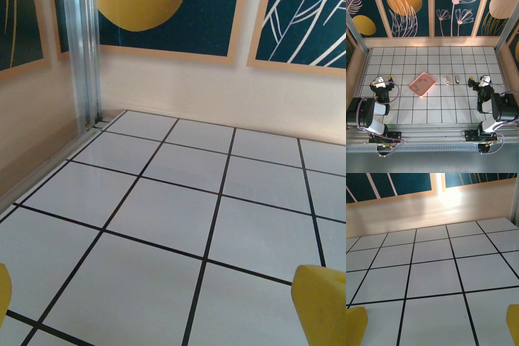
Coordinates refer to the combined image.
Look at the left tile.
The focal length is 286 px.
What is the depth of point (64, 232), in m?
0.273
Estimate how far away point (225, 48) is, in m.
0.434
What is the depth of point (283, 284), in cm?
23.2
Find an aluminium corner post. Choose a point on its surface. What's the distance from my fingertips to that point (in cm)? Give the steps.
Where the fingertips would meet: pixel (151, 278), depth: about 9.4 cm
Aluminium corner post: pixel (84, 58), depth: about 48.6 cm
Ahead = object depth - fingertip depth = 48.6 - 9.4 = 39.2 cm
Right of the fingertips: about -10.9 cm
Down from the fingertips: about -23.4 cm
Total distance = sqrt(ahead^2 + right^2 + down^2) = sqrt(39.2^2 + (-10.9)^2 + (-23.4)^2) = 46.9 cm
